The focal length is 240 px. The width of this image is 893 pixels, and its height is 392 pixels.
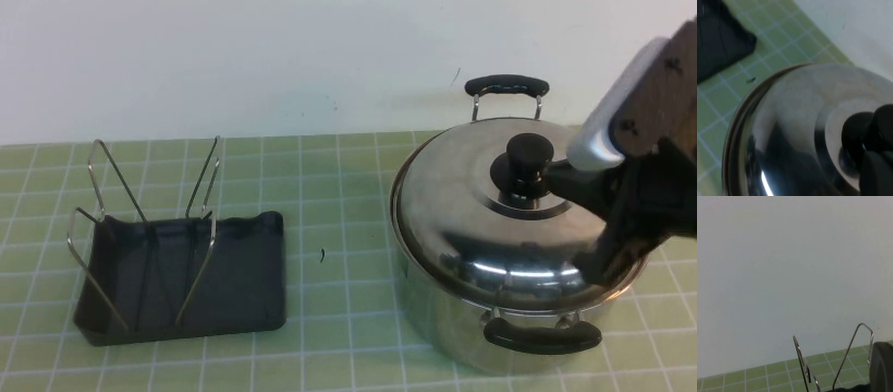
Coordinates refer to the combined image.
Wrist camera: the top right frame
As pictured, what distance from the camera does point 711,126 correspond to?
346 mm

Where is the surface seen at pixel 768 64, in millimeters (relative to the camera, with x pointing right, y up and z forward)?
(-48, 59, 437)

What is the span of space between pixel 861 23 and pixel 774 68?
6.70 inches

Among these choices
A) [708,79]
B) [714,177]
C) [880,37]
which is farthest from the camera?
[880,37]

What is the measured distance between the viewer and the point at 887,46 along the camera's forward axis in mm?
430

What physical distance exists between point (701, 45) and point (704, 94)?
3.74 inches

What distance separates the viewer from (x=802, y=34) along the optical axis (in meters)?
0.502

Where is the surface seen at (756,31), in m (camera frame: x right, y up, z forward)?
(-0.074, 0.127, 0.469)

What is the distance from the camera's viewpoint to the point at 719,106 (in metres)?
0.367

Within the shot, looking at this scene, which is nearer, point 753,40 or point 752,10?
point 753,40

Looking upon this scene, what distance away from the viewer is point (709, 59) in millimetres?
400

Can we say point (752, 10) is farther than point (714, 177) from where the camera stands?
Yes

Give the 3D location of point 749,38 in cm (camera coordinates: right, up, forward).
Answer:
(-8.1, 10.5, 43.3)

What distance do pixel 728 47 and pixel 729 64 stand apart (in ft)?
0.122

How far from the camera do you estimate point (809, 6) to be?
0.514 meters

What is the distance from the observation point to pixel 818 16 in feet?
1.669

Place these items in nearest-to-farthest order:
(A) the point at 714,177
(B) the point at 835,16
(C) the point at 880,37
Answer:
(A) the point at 714,177
(C) the point at 880,37
(B) the point at 835,16

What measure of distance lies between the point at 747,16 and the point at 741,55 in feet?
0.355

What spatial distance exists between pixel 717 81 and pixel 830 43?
0.244 m

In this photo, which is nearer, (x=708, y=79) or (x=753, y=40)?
(x=708, y=79)

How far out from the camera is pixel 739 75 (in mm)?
407

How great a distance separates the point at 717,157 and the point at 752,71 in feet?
0.525

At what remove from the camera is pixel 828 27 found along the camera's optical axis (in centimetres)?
50.3
